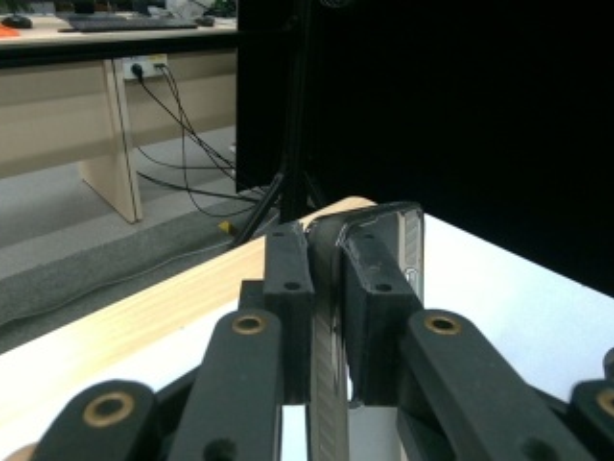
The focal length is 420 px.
The distance separating the surface at (323, 152) and the surface at (91, 187) is roughly one hundred twenty-two centimetres.
The surface at (426, 281) lies at a distance from the surface at (25, 413) of about forty-two centimetres.
In this photo, of the surface at (4, 429) and the surface at (400, 166), the one closer to the camera is the surface at (4, 429).
From the lens, the surface at (35, 210) is about one hundred seventy-nine centimetres away.
The surface at (323, 152) is at a depth of one hundred forty-nine centimetres.
In this image, the depth of the surface at (91, 187) is roughly one hundred ninety-eight centimetres.
The distance between the camera and the surface at (426, 281) comes out to fifty centimetres.
